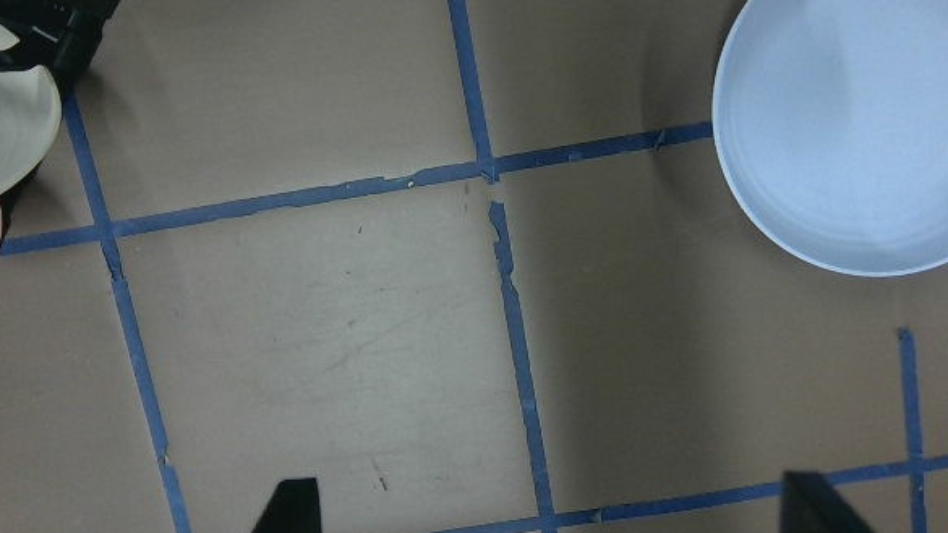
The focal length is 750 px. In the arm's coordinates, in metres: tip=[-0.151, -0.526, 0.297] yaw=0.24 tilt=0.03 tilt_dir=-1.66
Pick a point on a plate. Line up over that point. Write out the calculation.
Plate: at (858, 143)
Spot straight below the gripper: (513, 247)
Offset right in the picture: about 0.204 m
Offset up in the picture: about 0.060 m
Picture right, in the arm's axes = (cos(yaw), sin(yaw)) = (cos(0.24), sin(0.24)) = (0.971, 0.238)
Picture up, in the arm's axes = (-sin(yaw), cos(yaw)) = (-0.238, 0.971)
Move = offset right * picture right + offset up * picture up = 0.204 * (0.971, 0.238) + 0.060 * (-0.238, 0.971) = (0.184, 0.107) m
Goal = tip + move = (-0.151, -0.526) + (0.184, 0.107) = (0.033, -0.419) m
Length of the move = sqrt(0.184^2 + 0.107^2) = 0.213 m
Lined up already (within 0.02 m)? 0.213 >= 0.02, so no
